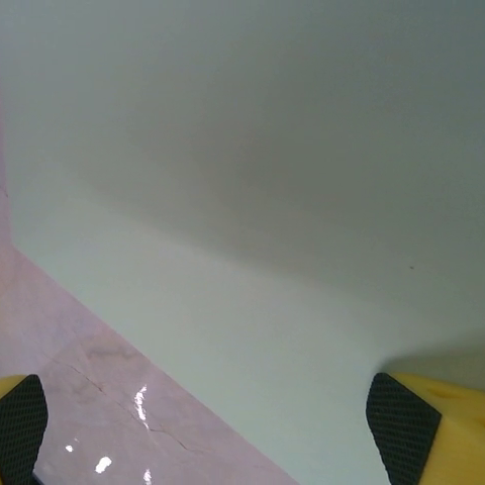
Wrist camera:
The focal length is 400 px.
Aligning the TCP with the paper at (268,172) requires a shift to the right.
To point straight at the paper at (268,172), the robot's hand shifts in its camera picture up.
